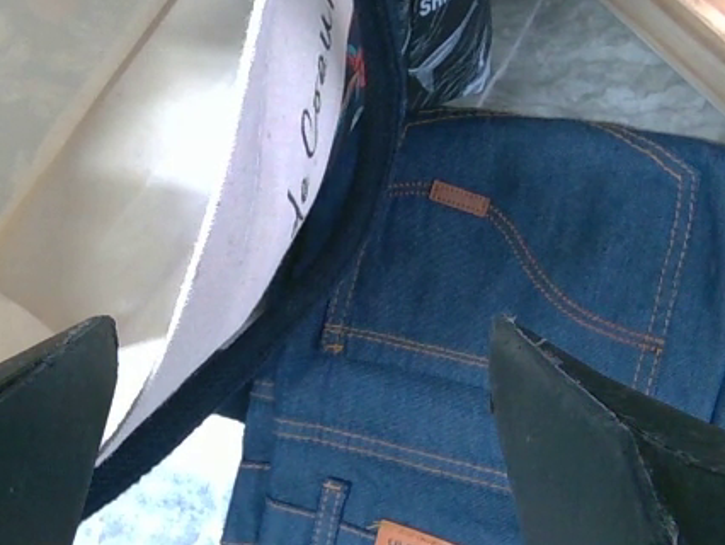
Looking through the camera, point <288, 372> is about 34 cm away.
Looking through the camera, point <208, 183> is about 37 cm away.
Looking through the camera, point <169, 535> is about 37 cm away.
